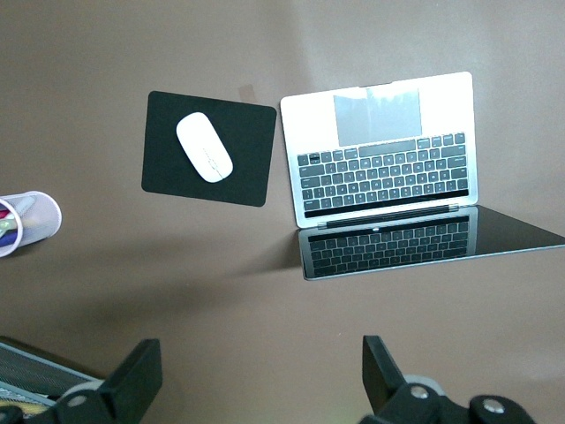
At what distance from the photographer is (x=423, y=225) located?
20.02 inches

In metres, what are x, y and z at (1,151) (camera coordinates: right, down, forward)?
(-0.464, -0.105, 0.555)

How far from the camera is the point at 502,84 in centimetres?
53.5

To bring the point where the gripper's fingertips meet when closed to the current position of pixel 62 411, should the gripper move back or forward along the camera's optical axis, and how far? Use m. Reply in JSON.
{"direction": "back", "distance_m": 0.065}

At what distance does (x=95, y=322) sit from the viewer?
23.72 inches

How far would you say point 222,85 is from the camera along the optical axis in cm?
53.8

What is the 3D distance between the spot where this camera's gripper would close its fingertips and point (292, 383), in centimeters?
51.6

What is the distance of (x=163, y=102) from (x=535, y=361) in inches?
30.85

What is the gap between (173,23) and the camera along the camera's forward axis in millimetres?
524

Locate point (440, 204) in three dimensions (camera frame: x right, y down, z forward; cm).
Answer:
(25.7, -1.9, 56.3)

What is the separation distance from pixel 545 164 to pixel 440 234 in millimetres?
264

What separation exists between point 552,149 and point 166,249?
658 millimetres

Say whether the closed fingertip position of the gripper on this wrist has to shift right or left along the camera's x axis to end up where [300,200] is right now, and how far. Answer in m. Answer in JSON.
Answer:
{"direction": "right", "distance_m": 0.035}

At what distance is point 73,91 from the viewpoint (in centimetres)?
54.0

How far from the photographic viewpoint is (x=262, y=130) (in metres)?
0.550

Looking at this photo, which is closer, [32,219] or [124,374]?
[124,374]

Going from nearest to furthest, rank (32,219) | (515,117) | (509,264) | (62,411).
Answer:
(62,411)
(32,219)
(515,117)
(509,264)

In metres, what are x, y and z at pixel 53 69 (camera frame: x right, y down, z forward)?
(-0.366, -0.231, 0.535)

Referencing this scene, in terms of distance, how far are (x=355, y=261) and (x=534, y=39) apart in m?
0.460

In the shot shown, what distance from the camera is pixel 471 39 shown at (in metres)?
0.525

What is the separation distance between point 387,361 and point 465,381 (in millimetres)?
621

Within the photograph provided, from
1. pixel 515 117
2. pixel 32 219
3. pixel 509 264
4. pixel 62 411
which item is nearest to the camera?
pixel 62 411

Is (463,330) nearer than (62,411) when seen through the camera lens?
No

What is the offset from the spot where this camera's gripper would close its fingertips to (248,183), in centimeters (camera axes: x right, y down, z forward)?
(-5.0, -11.6, 39.9)

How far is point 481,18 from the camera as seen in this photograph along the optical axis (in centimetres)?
52.0

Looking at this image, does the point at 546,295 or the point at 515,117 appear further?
the point at 546,295

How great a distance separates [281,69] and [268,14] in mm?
83
